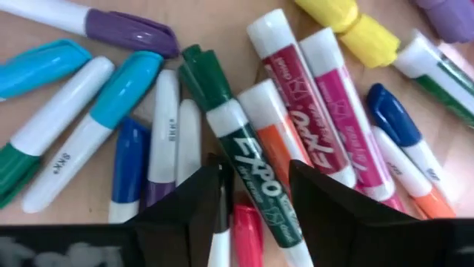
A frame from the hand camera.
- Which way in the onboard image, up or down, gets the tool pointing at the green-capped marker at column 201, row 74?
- Per the wrist feed, pointing the jaws at the green-capped marker at column 201, row 74 needs a move up.
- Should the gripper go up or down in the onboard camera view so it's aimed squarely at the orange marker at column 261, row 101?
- Judging by the wrist camera, the tool tip reaches alignment with the orange marker at column 261, row 101 by moving up.
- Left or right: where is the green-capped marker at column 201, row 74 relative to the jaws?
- To center on the green-capped marker at column 201, row 74, the arm must translate left.
